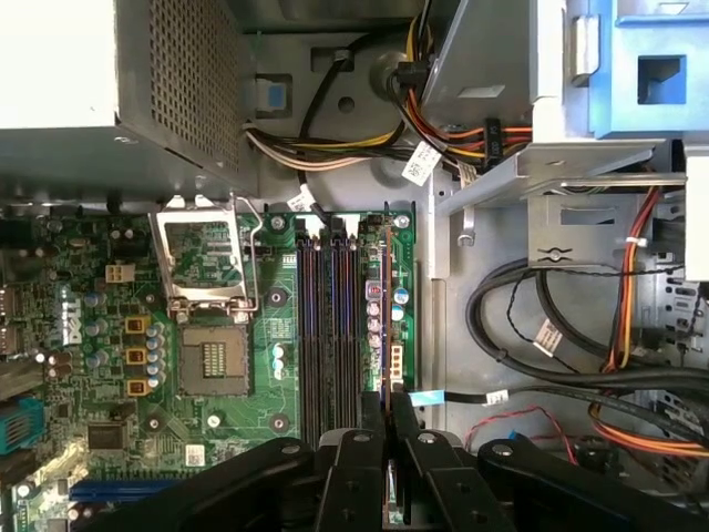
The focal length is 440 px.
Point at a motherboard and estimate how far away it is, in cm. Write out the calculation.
Pixel: (163, 385)
Edge pixels: (34, 371), (413, 370)
Apparent size = √((413 - 34)² + (371 - 370)²) = 379 px
True size ≈ 22.4 cm
Depth = focal length × true size / apparent size = 440 × 22.4 / 379 = 26.0 cm
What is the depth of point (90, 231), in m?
0.256
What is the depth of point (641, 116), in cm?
9.9
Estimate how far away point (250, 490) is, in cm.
9.4
